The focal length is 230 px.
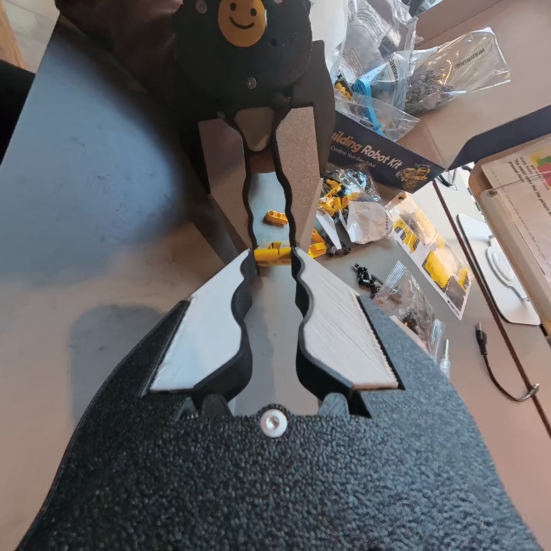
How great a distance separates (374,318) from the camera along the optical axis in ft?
0.28

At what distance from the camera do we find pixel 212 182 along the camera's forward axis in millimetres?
144

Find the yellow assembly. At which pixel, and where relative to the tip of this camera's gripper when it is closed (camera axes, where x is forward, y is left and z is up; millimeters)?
(273,253), offset (-6, 1, 0)

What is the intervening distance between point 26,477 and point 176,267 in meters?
0.12

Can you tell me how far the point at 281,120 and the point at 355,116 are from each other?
0.608ft

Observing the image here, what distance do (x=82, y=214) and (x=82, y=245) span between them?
0.02m

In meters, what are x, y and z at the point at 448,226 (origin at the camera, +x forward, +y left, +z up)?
(0.429, -0.321, 0.091)

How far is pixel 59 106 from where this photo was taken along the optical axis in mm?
174

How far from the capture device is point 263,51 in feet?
0.42

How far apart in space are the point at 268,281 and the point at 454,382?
25.1 centimetres

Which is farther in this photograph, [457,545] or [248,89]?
[248,89]

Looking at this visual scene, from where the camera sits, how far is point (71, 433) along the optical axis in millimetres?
115

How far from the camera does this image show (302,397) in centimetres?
17.7

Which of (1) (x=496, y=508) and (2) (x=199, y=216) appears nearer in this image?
(1) (x=496, y=508)

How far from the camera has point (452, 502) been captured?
41mm

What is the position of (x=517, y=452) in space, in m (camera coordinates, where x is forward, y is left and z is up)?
(0.271, -0.285, -0.208)

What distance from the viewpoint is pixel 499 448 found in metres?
0.26

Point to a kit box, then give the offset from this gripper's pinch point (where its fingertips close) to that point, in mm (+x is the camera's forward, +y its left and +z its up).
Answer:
(378, 161), offset (171, -145, 146)

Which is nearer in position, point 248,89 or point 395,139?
point 248,89
